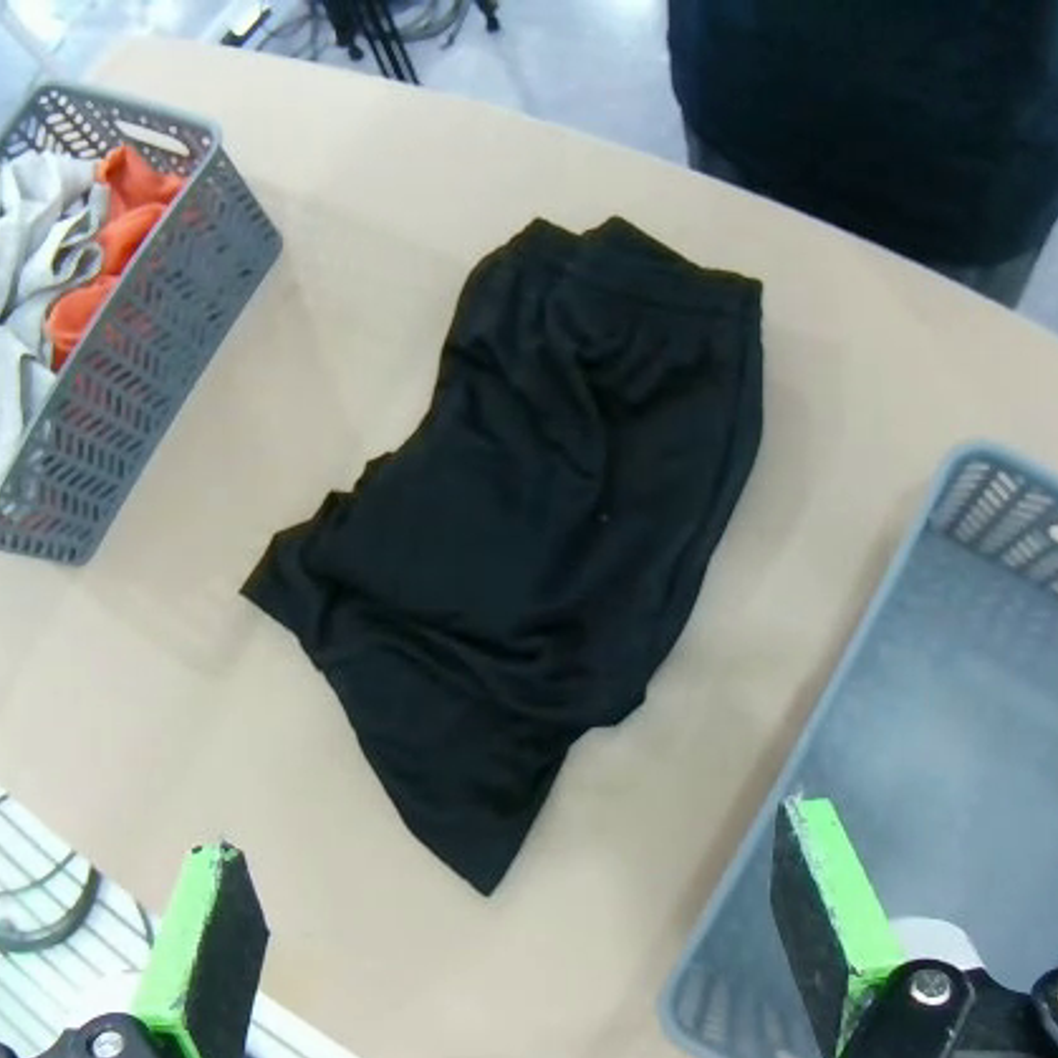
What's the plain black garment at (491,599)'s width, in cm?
It's about 18.9 cm across.

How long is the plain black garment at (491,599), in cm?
around 33.2 cm

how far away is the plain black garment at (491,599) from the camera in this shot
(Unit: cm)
Maybe 49.1 cm.

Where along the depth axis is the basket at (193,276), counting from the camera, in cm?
About 52.1 cm.

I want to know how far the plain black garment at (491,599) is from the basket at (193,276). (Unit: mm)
Around 287 mm.

